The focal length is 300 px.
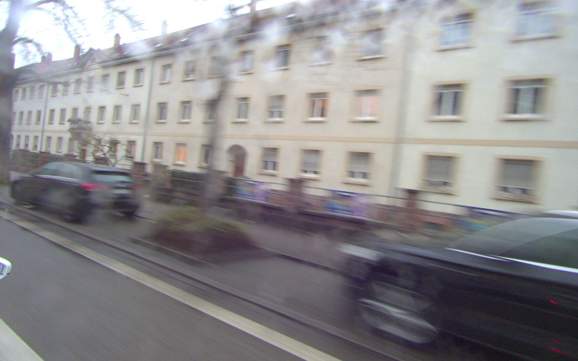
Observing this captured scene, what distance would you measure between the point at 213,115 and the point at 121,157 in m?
23.5

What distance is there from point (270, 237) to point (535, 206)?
10.3m

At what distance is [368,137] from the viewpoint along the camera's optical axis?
14518mm

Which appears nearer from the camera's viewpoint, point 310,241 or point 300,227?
point 310,241

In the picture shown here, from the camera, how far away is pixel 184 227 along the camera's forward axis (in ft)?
19.2

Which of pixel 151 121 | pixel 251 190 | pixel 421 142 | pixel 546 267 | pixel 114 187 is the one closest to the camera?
pixel 546 267

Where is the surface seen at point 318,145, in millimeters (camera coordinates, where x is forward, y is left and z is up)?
(15908, -1525, 2208)

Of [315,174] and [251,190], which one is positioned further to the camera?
[315,174]

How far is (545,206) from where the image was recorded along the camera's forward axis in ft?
36.0

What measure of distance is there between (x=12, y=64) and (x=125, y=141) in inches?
569

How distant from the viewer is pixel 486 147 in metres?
12.0

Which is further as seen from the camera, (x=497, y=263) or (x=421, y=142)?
(x=421, y=142)

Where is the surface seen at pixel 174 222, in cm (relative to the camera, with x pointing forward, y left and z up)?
(593, 231, -65)

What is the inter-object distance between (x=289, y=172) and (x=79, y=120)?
23.1m

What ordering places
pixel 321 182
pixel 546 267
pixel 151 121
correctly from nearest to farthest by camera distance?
pixel 546 267 < pixel 321 182 < pixel 151 121

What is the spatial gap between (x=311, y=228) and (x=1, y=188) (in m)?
12.1

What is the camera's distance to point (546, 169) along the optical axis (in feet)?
36.1

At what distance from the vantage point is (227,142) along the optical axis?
1936 cm

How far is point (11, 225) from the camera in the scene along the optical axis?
6.62 metres

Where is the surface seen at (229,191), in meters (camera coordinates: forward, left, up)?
(13.70, 2.82, -0.11)

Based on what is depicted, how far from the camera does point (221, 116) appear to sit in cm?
622

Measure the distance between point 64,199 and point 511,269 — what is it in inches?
363

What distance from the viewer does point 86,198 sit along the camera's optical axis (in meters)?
7.30
